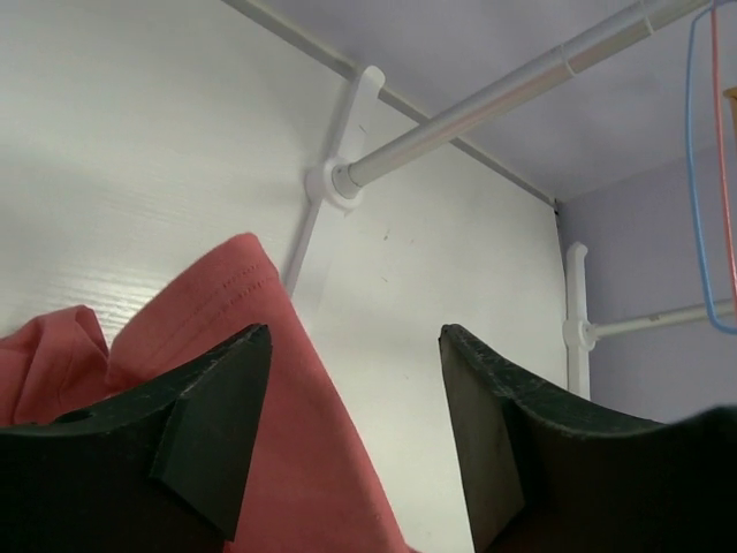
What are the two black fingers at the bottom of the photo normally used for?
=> They are used for gripping and holding objects.
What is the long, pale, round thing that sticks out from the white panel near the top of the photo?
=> It is a rod or rail attached to a white bracket.
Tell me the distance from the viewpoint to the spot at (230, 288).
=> I'd estimate 16.4 cm.
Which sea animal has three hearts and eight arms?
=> An octopus has three hearts and eight arms.
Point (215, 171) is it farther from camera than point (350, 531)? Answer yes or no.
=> yes
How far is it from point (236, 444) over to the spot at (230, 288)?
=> roughly 6.8 cm
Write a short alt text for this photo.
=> A gripper's two dark fingers near a piece of reddish fabric, with a white panel and pale rods behind.
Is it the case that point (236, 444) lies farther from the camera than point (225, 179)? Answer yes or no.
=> no
